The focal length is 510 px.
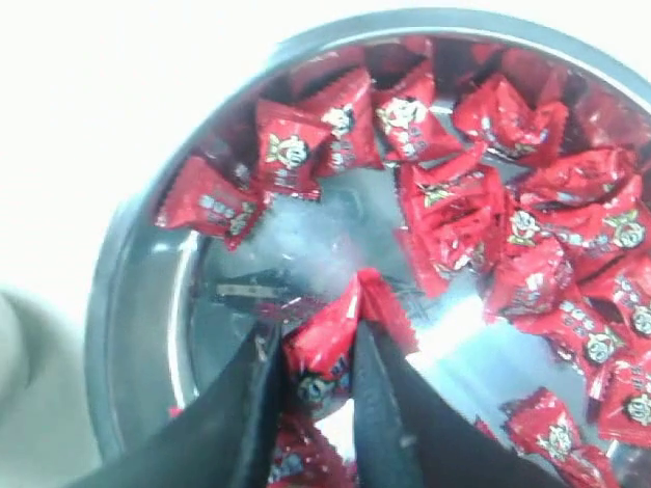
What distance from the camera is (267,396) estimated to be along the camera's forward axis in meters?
0.085

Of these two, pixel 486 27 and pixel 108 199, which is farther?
pixel 108 199

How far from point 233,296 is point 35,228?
0.277 feet

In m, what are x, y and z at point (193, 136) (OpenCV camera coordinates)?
(-0.044, -0.036, 0.170)

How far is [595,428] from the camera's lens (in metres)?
0.205

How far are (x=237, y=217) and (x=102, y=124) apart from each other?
69mm

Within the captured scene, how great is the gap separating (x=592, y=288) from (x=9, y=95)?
0.240m

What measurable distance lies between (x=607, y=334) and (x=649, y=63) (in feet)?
0.354

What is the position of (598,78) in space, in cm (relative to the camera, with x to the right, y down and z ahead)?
(8.8, -5.4, 16.6)

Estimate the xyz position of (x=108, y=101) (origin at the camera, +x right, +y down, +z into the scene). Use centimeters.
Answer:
(-8.6, -5.7, 20.3)

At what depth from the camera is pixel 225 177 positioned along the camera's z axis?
0.188 metres

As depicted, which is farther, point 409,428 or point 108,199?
point 108,199

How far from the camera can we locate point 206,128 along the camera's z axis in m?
0.171

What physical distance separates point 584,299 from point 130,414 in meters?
0.172

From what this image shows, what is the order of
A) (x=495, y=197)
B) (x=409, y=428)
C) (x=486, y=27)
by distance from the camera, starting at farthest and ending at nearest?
(x=495, y=197) → (x=486, y=27) → (x=409, y=428)

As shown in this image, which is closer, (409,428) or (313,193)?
(409,428)

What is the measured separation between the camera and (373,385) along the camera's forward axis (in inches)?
3.41

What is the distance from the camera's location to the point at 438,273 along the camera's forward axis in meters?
0.188

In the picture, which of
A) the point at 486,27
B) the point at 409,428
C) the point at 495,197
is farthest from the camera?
the point at 495,197

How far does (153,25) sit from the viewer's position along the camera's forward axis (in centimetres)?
19.9

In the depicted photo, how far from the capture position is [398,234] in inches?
8.26

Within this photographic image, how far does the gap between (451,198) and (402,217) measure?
2.6 cm

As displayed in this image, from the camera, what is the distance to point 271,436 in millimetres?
73
